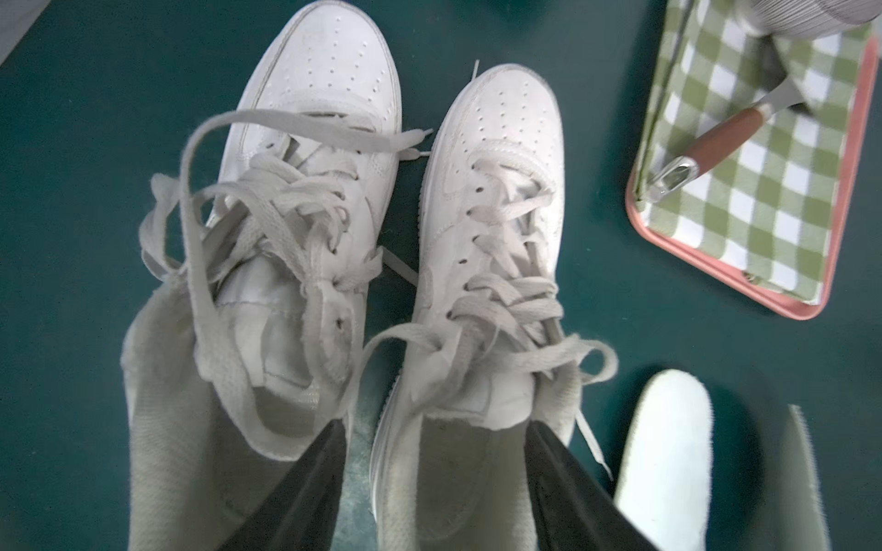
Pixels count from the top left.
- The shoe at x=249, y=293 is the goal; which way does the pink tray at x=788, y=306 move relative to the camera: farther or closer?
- closer
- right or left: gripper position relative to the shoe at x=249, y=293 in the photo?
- right
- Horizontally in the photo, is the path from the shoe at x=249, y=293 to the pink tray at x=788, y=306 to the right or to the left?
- right
